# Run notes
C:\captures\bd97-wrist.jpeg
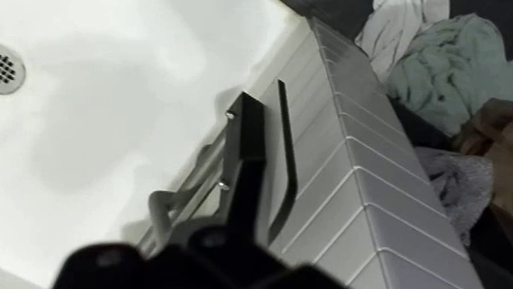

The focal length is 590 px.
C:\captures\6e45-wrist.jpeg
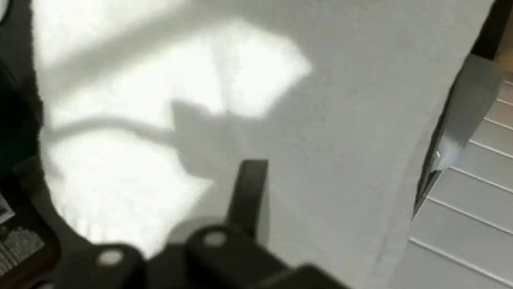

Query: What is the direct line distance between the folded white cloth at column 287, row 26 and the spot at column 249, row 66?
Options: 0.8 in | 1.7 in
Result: 0.8 in
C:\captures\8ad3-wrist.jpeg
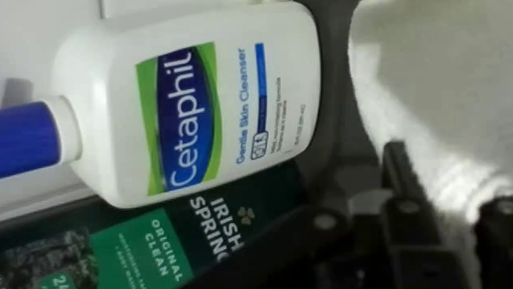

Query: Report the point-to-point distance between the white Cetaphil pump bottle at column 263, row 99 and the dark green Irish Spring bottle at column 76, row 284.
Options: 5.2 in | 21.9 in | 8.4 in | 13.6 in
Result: 5.2 in
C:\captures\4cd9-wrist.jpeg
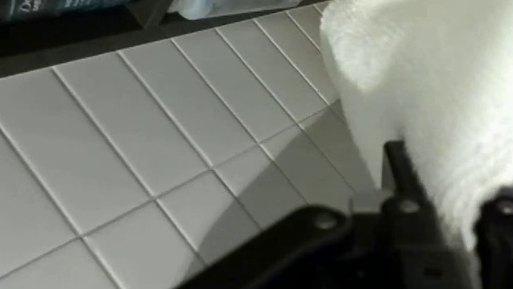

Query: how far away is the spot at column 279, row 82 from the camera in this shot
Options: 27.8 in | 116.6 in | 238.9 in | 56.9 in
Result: 27.8 in
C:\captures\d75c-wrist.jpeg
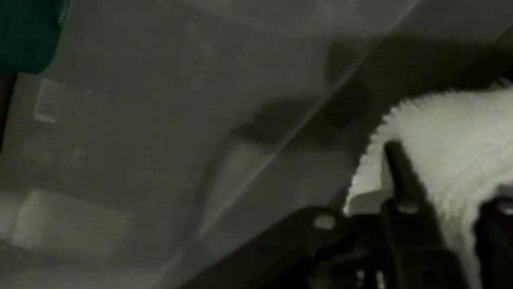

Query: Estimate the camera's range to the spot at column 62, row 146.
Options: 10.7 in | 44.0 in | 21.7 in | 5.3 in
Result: 10.7 in
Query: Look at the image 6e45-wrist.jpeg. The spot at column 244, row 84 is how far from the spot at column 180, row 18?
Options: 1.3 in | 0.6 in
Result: 1.3 in
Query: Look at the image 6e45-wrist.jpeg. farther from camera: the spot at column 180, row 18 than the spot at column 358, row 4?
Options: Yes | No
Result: Yes
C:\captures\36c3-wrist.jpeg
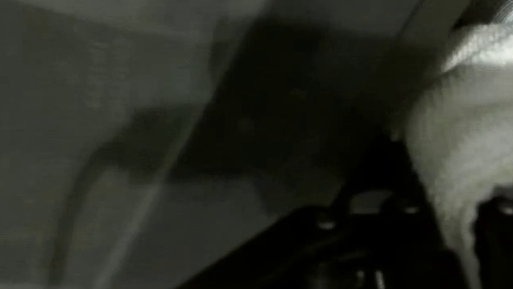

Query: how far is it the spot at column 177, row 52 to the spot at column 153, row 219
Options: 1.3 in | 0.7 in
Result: 1.3 in
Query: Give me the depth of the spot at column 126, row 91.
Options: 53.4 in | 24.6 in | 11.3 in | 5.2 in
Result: 5.2 in
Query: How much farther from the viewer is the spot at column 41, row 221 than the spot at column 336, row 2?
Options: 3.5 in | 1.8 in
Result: 1.8 in
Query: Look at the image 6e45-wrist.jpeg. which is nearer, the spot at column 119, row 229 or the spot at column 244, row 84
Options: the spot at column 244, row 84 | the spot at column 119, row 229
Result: the spot at column 244, row 84
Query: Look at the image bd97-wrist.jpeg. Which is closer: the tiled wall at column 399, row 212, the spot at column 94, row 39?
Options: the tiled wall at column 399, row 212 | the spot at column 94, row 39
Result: the tiled wall at column 399, row 212
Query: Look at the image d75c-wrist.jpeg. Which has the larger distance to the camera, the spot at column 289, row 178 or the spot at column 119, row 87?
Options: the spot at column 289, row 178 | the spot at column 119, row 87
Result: the spot at column 119, row 87
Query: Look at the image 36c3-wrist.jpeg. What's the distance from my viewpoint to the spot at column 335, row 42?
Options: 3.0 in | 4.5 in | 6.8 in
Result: 4.5 in
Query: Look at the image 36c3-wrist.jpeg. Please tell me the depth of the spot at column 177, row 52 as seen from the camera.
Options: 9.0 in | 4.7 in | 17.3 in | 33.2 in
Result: 4.7 in
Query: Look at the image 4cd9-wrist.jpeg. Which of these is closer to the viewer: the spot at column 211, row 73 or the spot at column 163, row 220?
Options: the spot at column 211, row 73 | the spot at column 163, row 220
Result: the spot at column 163, row 220
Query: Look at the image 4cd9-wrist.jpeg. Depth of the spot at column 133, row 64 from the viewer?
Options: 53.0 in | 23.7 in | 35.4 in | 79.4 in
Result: 23.7 in
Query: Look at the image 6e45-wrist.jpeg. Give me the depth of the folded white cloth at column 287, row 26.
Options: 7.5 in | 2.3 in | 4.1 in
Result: 7.5 in
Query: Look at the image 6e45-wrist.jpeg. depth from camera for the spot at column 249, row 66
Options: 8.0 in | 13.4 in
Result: 8.0 in
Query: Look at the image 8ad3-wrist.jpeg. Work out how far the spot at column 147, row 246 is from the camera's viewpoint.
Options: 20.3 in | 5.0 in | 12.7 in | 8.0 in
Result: 12.7 in
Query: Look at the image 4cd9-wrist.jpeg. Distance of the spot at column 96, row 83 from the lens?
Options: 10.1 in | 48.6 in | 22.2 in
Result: 22.2 in
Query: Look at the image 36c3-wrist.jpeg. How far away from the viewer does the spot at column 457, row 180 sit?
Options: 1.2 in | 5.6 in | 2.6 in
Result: 5.6 in
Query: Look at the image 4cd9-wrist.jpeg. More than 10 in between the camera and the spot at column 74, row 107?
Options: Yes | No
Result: Yes
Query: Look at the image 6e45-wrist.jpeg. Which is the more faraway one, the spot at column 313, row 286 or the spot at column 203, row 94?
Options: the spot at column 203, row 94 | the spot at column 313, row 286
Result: the spot at column 203, row 94
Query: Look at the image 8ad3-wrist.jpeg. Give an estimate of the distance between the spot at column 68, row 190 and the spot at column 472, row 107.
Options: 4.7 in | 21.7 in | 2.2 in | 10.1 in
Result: 10.1 in
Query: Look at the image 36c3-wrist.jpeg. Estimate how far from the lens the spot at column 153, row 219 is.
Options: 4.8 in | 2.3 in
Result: 4.8 in
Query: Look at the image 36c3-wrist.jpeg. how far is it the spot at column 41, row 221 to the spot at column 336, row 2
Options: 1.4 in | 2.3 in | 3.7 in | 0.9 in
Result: 3.7 in
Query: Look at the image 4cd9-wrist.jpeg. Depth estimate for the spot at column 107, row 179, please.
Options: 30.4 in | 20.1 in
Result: 20.1 in
